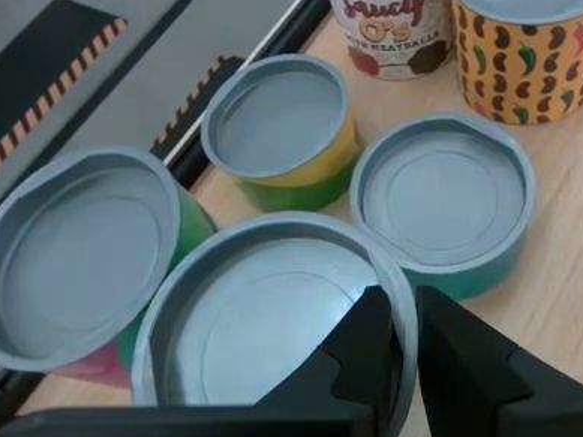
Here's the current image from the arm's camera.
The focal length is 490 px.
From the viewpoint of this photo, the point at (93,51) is 204cm away.
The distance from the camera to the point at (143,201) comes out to 14cm.
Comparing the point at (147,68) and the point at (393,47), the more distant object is the point at (147,68).
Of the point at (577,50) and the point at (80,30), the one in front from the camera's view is the point at (577,50).
